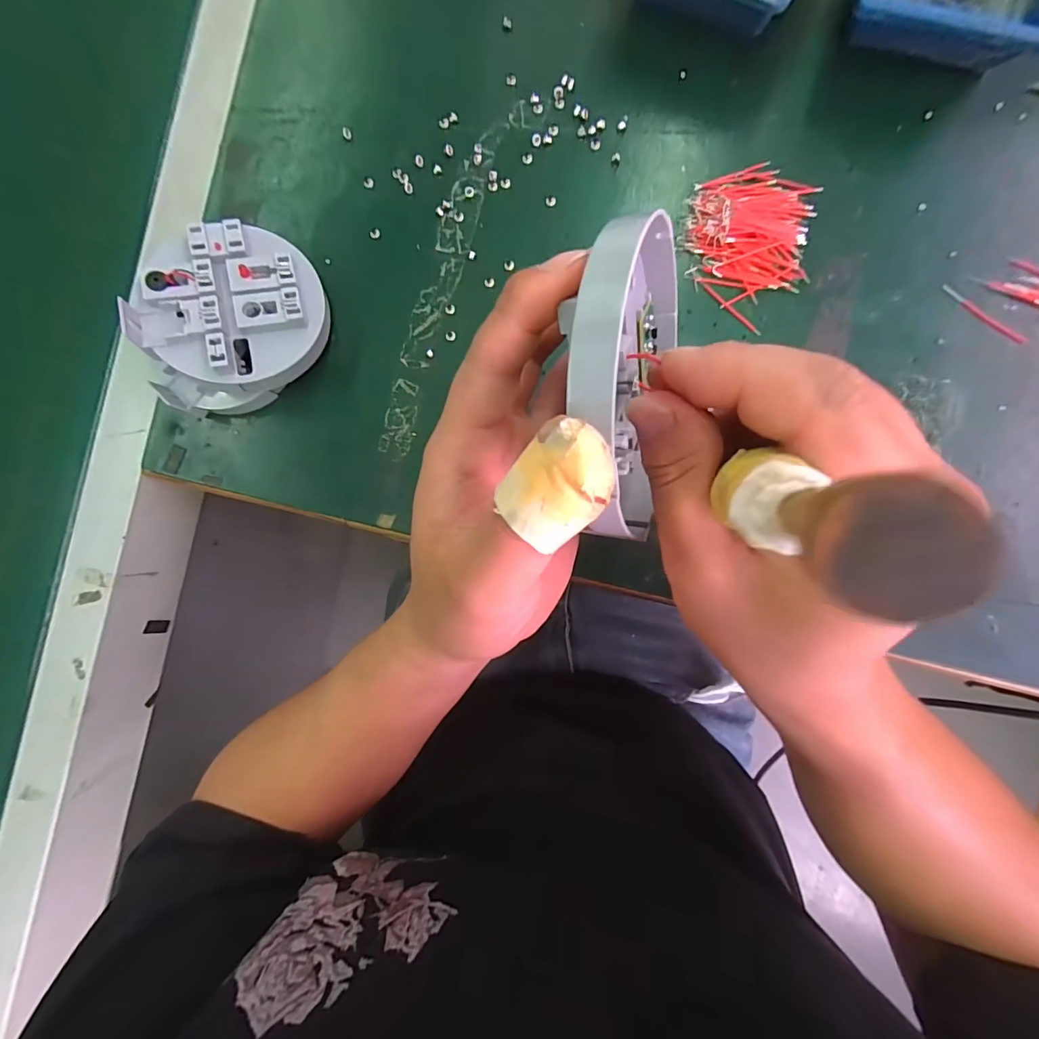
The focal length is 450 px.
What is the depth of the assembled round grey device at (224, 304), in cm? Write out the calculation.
Opposite edges: (118, 316), (331, 316)
Physical size ≈ 13.1 cm
Size in the image = 331 - 118 = 213 px
Distance from the camera = focal length · physical size / size in the image = 450 · 13.1 / 213 = 27.7 cm
